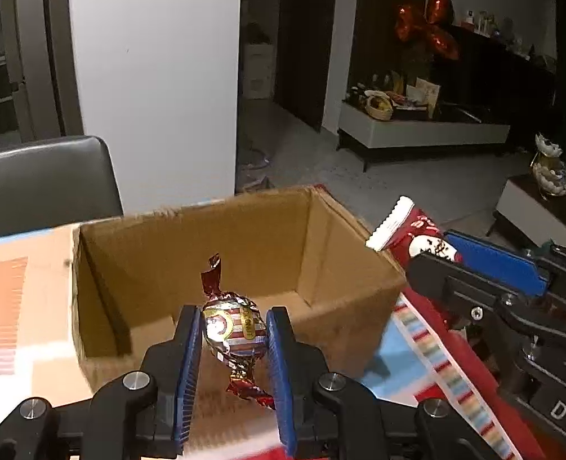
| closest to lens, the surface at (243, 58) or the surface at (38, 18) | surface at (38, 18) |
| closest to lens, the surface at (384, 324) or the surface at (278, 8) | surface at (384, 324) |
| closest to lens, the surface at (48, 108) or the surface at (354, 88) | surface at (48, 108) |
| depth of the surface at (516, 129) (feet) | 10.2 |
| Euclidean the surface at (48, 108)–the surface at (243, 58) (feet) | 8.0 |
